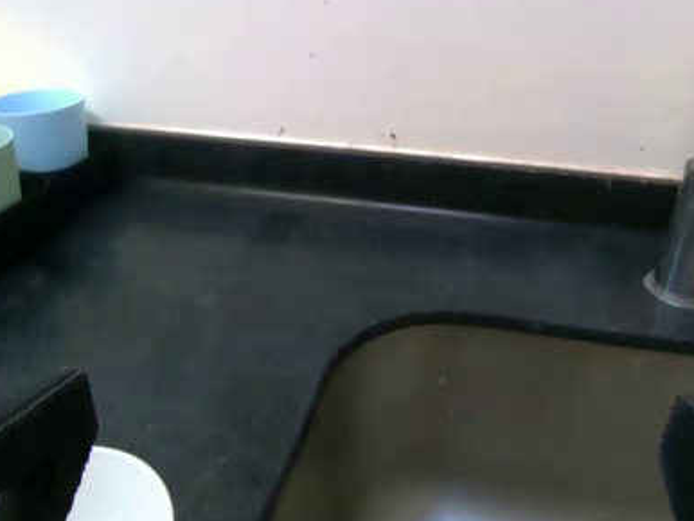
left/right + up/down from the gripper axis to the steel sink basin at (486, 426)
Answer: 6.7 cm to the right / 23.5 cm down
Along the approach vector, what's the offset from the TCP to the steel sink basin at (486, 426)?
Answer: about 19.8 cm
